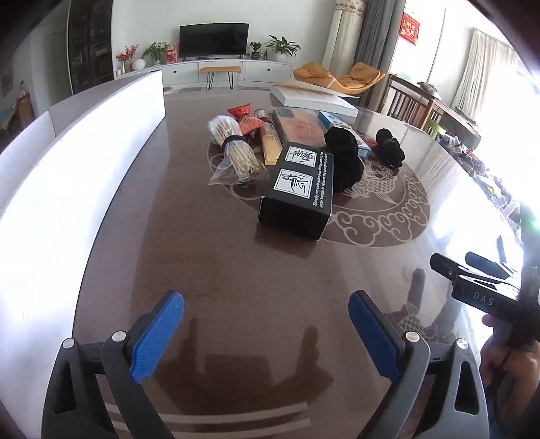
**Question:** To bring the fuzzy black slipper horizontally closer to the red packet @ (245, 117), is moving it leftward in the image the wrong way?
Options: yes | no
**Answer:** no

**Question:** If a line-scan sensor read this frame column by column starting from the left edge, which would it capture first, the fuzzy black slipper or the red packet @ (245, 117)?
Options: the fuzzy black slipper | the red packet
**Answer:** the red packet

